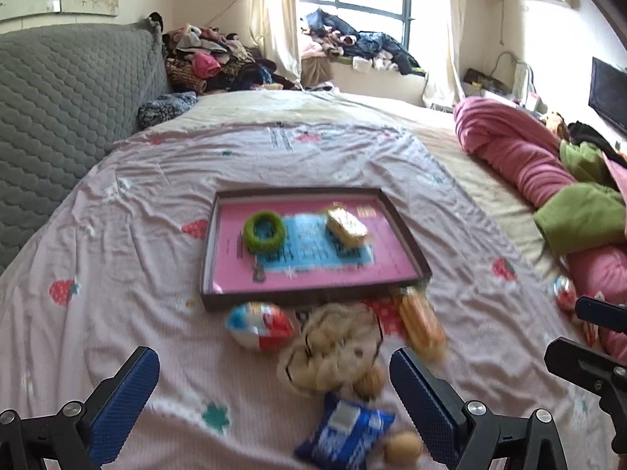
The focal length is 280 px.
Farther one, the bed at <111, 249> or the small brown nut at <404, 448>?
bed

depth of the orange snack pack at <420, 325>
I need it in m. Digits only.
0.277

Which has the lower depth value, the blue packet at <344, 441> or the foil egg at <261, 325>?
blue packet

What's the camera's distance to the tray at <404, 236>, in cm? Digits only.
40.5

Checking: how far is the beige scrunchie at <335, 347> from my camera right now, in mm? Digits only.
251

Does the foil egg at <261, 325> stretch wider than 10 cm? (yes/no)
No.

